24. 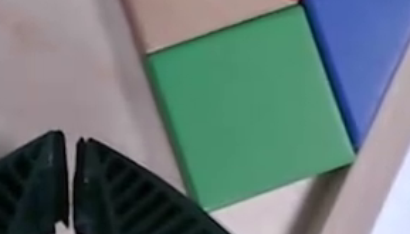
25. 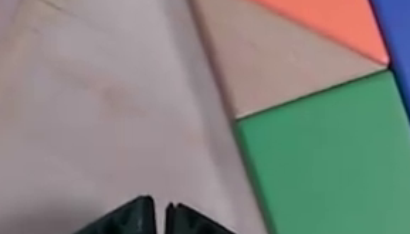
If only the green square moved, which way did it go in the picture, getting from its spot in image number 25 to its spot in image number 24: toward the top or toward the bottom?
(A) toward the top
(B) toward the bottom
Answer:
A
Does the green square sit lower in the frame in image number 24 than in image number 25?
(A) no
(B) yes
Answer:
A
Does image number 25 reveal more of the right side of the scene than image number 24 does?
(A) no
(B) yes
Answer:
A
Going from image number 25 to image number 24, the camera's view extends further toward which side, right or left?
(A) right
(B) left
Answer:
A
